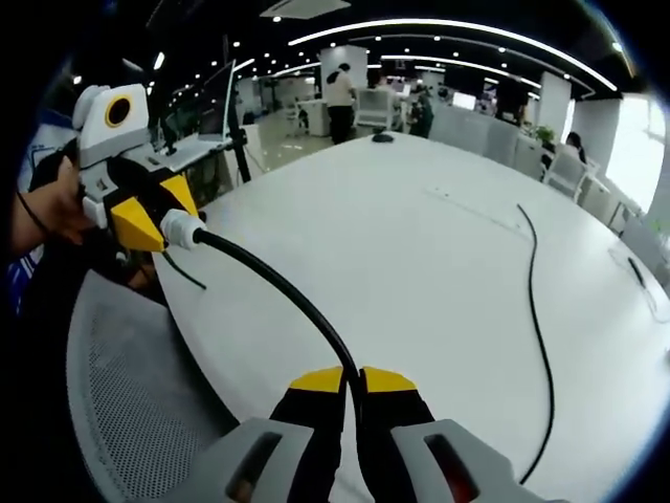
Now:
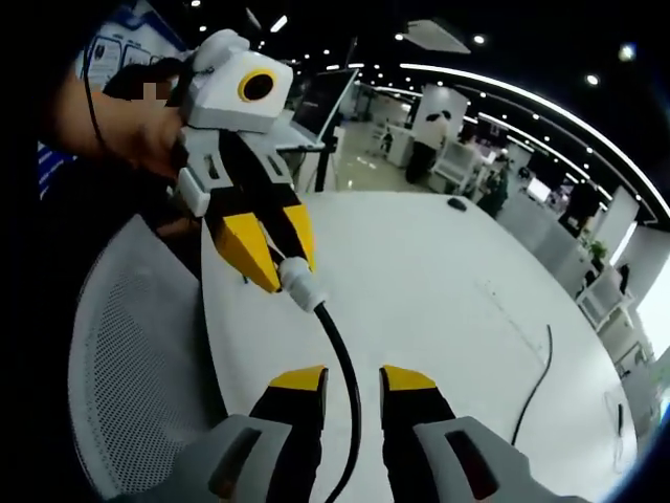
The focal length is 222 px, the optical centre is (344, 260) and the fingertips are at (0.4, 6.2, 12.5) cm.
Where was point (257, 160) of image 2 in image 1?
[135, 163]
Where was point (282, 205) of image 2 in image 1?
[159, 182]
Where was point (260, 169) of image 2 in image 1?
[138, 167]
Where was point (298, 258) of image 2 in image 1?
[173, 209]
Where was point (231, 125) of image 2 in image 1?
[113, 151]
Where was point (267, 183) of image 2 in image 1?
[145, 174]
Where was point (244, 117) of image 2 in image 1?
[119, 139]
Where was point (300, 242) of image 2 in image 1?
[178, 200]
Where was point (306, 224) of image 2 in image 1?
[184, 187]
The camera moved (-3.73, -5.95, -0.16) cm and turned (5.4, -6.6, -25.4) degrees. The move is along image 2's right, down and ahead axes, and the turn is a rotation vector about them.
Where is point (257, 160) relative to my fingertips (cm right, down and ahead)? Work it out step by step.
In image 1: (135, 163)
Lens distortion: too large to triangulate
Estimated depth ≈ 14.5 cm
Right of the camera ≈ -6.6 cm
Down from the camera ≈ -7.4 cm
Offset = (right, down, depth) − fingertips = (-6.6, -7.4, 14.5) − (0.4, 6.2, 12.5) = (-7.0, -13.6, 2.0) cm
Between the fingers? no
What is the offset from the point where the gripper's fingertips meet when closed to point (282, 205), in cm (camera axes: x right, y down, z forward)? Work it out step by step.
In image 1: (159, 182)
Lens distortion: too large to triangulate
Estimated depth ≈ 14.0 cm
Right of the camera ≈ -4.1 cm
Down from the camera ≈ -3.6 cm
Offset = (right, down, depth) − fingertips = (-4.1, -3.6, 14.0) − (0.4, 6.2, 12.5) = (-4.5, -9.8, 1.5) cm
Between the fingers? no
